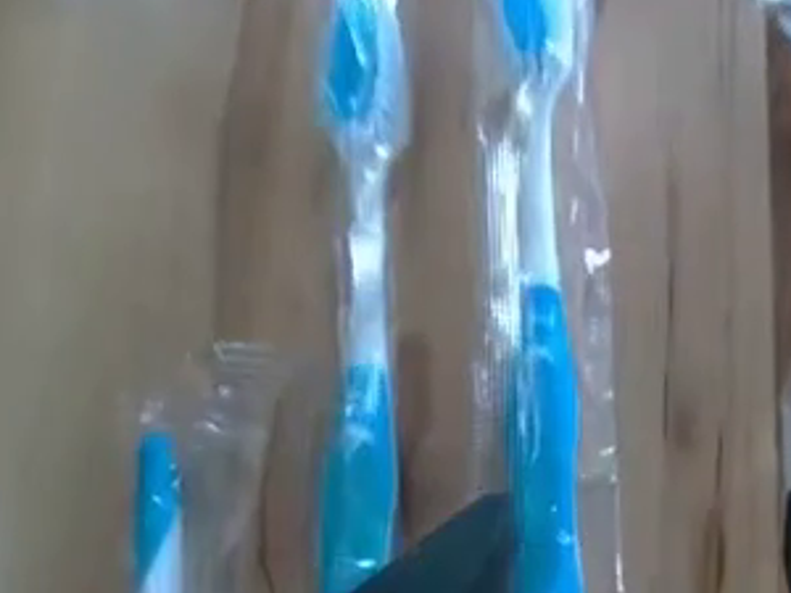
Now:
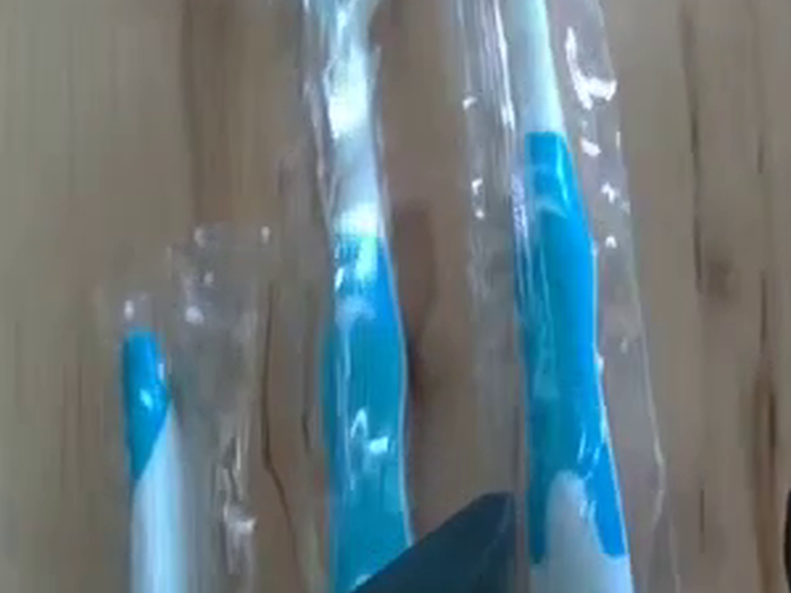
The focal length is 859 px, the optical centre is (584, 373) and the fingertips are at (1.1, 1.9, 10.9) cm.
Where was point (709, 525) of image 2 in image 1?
out of view
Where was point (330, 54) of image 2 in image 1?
[357, 214]
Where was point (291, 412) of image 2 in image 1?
[290, 525]
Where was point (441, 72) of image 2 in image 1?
[454, 225]
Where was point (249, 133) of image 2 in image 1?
[273, 261]
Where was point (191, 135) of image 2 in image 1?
[219, 260]
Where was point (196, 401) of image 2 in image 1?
[203, 506]
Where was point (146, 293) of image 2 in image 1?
[163, 400]
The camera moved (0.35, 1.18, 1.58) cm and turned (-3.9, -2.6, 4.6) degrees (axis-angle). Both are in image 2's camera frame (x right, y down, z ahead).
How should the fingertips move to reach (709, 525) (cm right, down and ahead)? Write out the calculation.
Match in image 1: out of view, so can't triangulate
Depth ≈ 11.8 cm
Right of the camera = (x - centre x) * depth / focal length = (709 - 584) * 11.8 / 859 = 1.7 cm
Down from the camera = (y - centre y) * depth / focal length = (525 - 373) * 11.8 / 859 = 2.1 cm
Offset = (right, down, depth) - fingertips = (1.7, 2.1, 11.8) - (1.1, 1.9, 10.9) = (0.6, 0.2, 0.9) cm
Between the fingers? maybe
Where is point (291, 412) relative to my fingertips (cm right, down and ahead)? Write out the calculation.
Match in image 1: (290, 525)
Lens distortion: small
With the camera's turn undone = (290, 525) rotated by (3.9, 2.6, -4.6) degrees = (346, 485)
Parallax in y = 485 - 412 = 73 px
Pixels from centre = 485 - 373 = 112 px
Depth = (focal length * move down - pixels from centre * move ahead) / parallax = (859 * 1.18 - 112 * 1.58) / 73 = (1013.62 - 176.96) / 73 = 836.66 / 73 = 11.5 cm
Right of the camera = (x - centre x) * depth / focal length = (291 - 584) * 11.5 / 859 = -3.9 cm
Down from the camera = (y - centre y) * depth / focal length = (412 - 373) * 11.5 / 859 = 0.5 cm
Offset = (right, down, depth) - fingertips = (-3.9, 0.5, 11.5) - (1.1, 1.9, 10.9) = (-5.0, -1.4, 0.6) cm
Between the fingers? maybe
